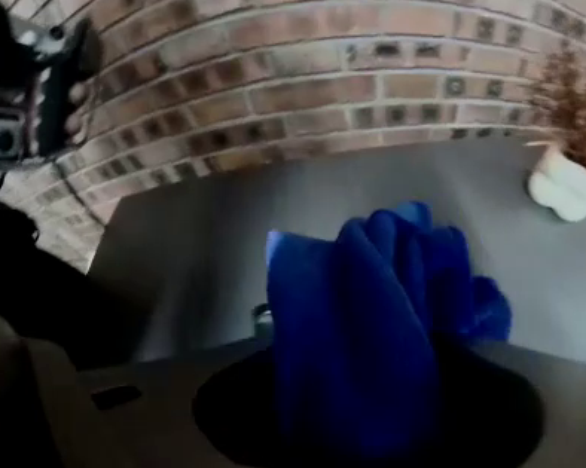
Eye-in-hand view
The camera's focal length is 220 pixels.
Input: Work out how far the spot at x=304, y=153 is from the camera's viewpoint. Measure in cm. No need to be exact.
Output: 48 centimeters.
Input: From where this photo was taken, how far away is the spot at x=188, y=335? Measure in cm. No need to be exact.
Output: 24 centimeters.
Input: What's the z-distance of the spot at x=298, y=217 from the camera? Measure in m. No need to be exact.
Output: 0.28 meters.
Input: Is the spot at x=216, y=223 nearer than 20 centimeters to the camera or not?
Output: No.
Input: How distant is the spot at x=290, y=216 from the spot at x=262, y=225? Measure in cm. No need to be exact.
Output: 4 centimeters.
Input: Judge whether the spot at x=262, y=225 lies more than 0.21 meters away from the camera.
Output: Yes.
